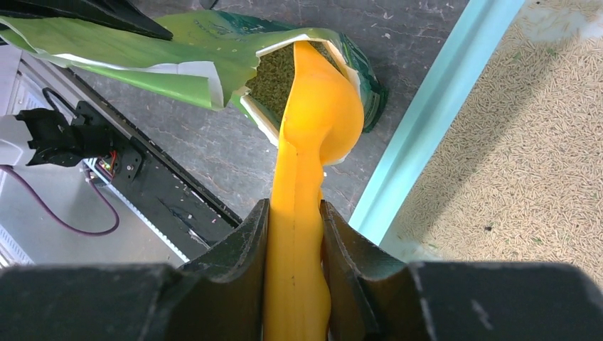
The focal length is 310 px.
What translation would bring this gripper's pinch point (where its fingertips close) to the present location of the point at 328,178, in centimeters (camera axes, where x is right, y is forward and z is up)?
(4.3, 30.1, 0.7)

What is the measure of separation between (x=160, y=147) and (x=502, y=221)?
1.798 feet

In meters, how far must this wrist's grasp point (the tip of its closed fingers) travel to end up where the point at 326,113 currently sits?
0.054

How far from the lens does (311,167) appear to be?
14.3 cm

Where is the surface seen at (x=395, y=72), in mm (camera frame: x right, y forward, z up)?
(124, 398, 129)

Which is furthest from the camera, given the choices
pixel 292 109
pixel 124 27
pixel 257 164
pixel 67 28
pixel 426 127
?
pixel 257 164

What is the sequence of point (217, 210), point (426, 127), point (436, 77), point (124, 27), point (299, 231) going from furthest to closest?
point (217, 210) → point (436, 77) → point (426, 127) → point (124, 27) → point (299, 231)

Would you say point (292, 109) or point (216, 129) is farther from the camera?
point (216, 129)

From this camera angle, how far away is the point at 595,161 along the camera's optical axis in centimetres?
32.2

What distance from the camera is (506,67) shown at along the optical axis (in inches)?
13.67

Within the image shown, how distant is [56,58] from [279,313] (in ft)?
0.661

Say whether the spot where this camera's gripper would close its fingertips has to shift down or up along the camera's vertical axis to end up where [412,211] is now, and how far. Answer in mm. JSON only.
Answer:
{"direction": "down", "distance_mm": 36}

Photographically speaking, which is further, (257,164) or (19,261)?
(19,261)

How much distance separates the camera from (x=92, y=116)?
0.601 metres

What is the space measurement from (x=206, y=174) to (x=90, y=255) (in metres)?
0.381

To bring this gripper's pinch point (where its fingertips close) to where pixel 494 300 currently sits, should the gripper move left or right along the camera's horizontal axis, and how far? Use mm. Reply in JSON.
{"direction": "right", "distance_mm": 22}

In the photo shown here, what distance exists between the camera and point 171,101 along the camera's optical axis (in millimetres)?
541

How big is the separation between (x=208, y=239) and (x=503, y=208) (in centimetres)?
44.9

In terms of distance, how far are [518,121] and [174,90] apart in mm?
360

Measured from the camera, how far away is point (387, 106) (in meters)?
0.407

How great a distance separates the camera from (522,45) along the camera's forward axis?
1.117ft

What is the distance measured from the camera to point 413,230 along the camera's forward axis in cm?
41.1

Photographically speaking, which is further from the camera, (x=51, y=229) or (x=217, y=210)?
(x=51, y=229)

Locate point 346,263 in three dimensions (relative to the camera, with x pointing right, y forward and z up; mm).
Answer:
(11, 74, -23)

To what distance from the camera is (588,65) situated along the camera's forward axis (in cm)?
31.9

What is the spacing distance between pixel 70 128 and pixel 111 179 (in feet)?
0.438

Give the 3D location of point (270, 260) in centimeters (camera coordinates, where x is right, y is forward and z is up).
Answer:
(-1.0, 10.8, -3.1)
